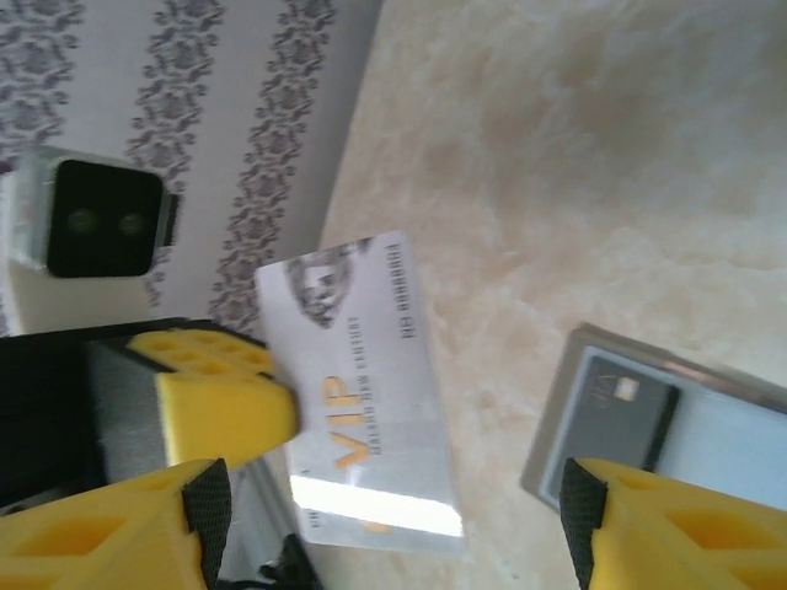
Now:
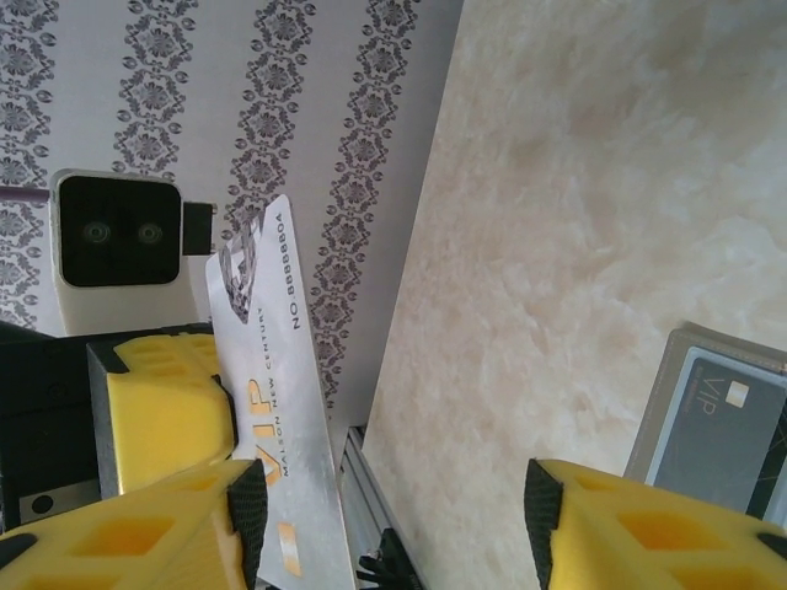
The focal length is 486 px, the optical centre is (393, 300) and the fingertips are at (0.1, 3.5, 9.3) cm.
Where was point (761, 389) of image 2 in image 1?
[647, 384]
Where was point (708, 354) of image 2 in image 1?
[603, 353]
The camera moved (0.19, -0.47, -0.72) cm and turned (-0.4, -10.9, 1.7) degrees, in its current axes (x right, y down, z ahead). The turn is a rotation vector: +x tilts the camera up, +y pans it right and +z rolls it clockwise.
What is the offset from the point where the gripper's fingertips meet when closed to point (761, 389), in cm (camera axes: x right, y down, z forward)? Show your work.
Match in image 1: (647, 384)
Lens distortion: small, but the point shifts too little to triangulate reliably
Depth by eye ~ 22.1 cm
Right of the camera ~ 17.0 cm
Down from the camera ~ 4.1 cm
Offset = (right, down, depth) - fingertips = (17.0, 4.1, 22.1) - (0.1, 3.5, 9.3) = (16.9, 0.6, 12.8) cm
Would the fingertips close on that exact spot? no
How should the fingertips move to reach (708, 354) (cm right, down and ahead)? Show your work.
Match in image 1: (603, 353)
Lens distortion: small, but the point shifts too little to triangulate reliably
Depth by eye ~ 24.9 cm
Right of the camera ~ 16.4 cm
Down from the camera ~ 2.8 cm
Offset = (right, down, depth) - fingertips = (16.4, 2.8, 24.9) - (0.1, 3.5, 9.3) = (16.3, -0.7, 15.6) cm
Would the fingertips close on that exact spot? no
